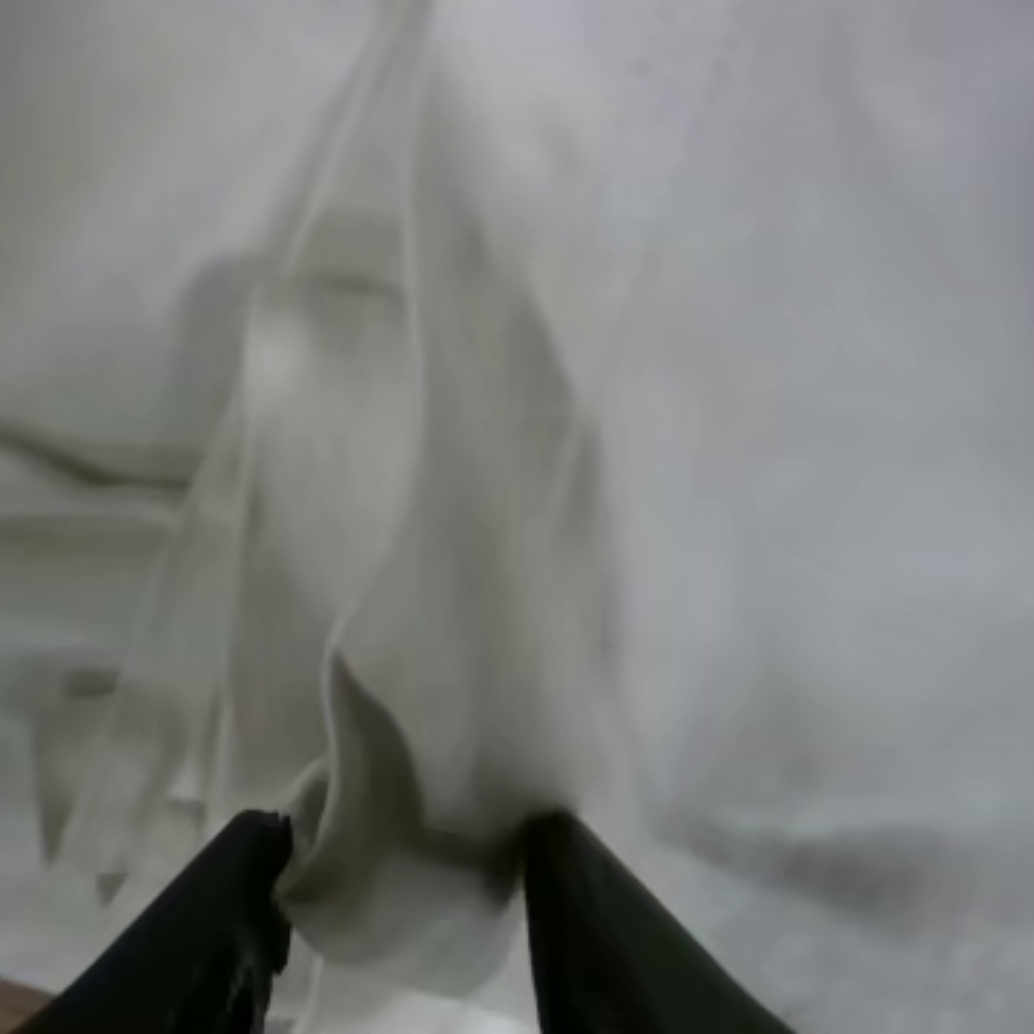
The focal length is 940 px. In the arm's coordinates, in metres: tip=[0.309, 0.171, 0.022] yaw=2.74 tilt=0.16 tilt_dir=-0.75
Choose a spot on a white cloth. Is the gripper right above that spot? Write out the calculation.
White cloth: pixel (751, 521)
Going straight down, the gripper lands at: (442, 693)
Offset right in the image: about 0.035 m
Offset up in the image: about 0.027 m
Image right, in the arm's axes = (cos(yaw), sin(yaw)) = (cos(2.74), sin(2.74)) = (-0.920, 0.391)
Image up, in the arm's axes = (-sin(yaw), cos(yaw)) = (-0.391, -0.920)
Move = offset right * image right + offset up * image up = 0.035 * (-0.920, 0.391) + 0.027 * (-0.391, -0.920) = (-0.043, -0.011) m
Target = tip + move = (0.309, 0.171) + (-0.043, -0.011) = (0.266, 0.160) m
Length of the move = sqrt((-0.043)^2 + (-0.011)^2) = 0.044 m
Lined up (within 0.02 m)? 0.044 >= 0.02, so no
